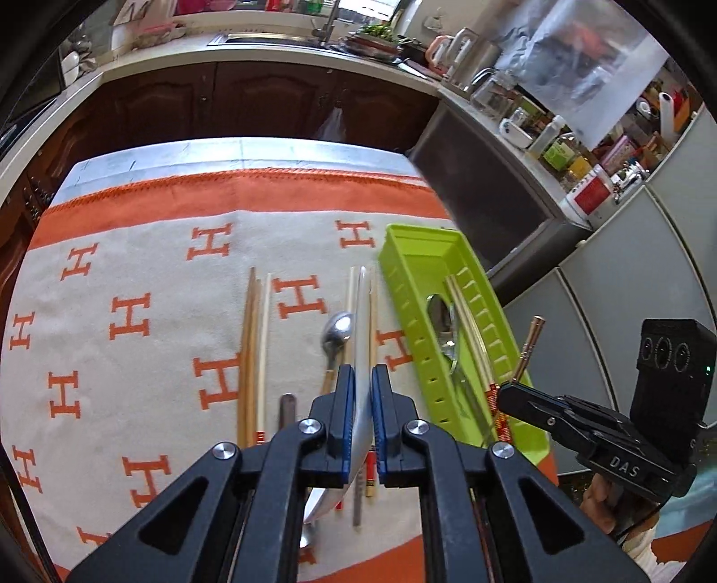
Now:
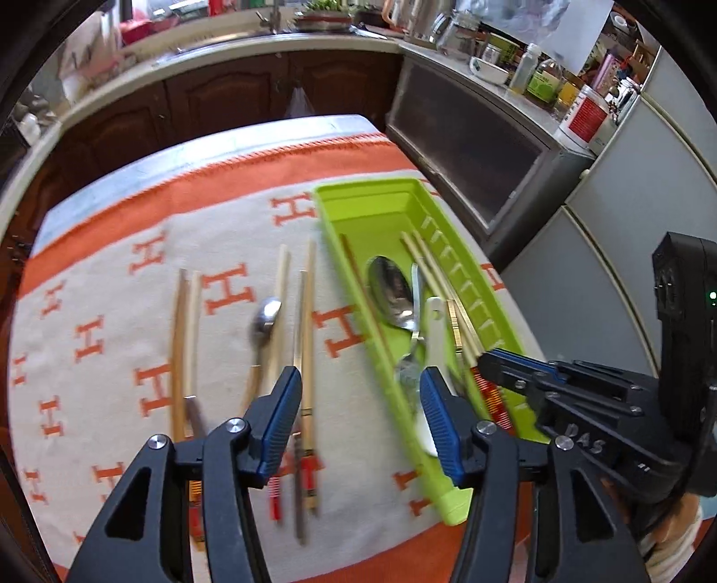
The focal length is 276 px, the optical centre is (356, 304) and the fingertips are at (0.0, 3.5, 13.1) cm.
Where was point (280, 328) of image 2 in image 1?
[351, 341]
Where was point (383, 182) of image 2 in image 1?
[438, 232]
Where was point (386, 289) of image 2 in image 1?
[439, 323]
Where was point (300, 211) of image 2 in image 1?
[362, 239]
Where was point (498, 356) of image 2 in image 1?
[522, 390]
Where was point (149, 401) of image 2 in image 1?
[209, 394]
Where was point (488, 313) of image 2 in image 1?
[504, 350]
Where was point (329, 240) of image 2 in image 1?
[398, 273]
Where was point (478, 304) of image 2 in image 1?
[497, 342]
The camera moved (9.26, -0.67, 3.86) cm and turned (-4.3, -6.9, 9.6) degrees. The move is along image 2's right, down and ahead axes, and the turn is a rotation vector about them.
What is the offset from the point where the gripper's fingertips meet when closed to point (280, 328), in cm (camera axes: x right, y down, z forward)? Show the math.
In image 1: (351, 341)
Lens distortion: small
With the camera's turn undone = (351, 341) rotated by (4.3, 6.9, -9.6) degrees = (389, 318)
Parallax in x = 389 - 280 = 109 px
Pixels from centre = 389 - 356 = 33 px
Depth = (focal length * move right - pixels from centre * move ahead) / parallax = (276 * 9.26 - 33 * 3.86) / 109 = (2555.76 - 127.38) / 109 = 2428.38 / 109 = 22.3 cm
Right of the camera: about -6.4 cm
Down from the camera: about 2.0 cm
From the fingertips = (right, down, depth) - fingertips = (-6.4, 2.0, 22.3) - (0.0, 3.5, 13.1) = (-6.4, -1.5, 9.2) cm
Would closing now pinch that exact spot? no
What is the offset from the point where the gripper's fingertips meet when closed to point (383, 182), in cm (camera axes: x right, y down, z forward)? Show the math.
In image 1: (438, 232)
Lens distortion: small
With the camera's turn undone = (438, 232) rotated by (4.3, 6.9, -9.6) degrees = (462, 189)
Parallax in x = 462 - 383 = 79 px
Pixels from centre = 462 - 356 = 106 px
Depth = (focal length * move right - pixels from centre * move ahead) / parallax = (276 * 9.26 - 106 * 3.86) / 79 = (2555.76 - 409.16) / 79 = 2146.6 / 79 = 27.2 cm
Right of the camera: about 2.8 cm
Down from the camera: about -12.9 cm
From the fingertips = (right, down, depth) - fingertips = (2.8, -12.9, 27.2) - (0.0, 3.5, 13.1) = (2.8, -16.4, 14.1) cm
Would closing now pinch that exact spot? no
